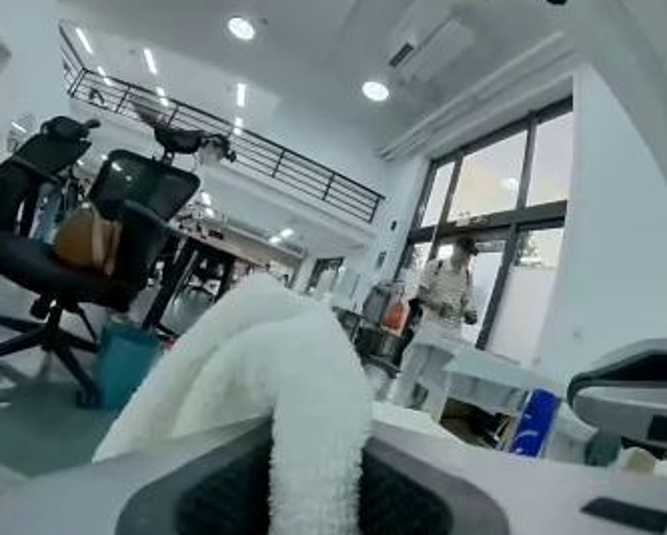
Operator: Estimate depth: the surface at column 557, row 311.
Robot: Roughly 2.72 meters
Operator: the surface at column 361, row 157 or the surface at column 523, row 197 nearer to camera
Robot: The surface at column 523, row 197
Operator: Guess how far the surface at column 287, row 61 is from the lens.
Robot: Roughly 5.98 meters
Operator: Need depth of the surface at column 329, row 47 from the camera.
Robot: Roughly 5.50 meters
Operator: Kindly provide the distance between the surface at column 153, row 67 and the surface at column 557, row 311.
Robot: Roughly 9.58 meters
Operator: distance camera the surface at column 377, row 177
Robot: Roughly 7.37 meters
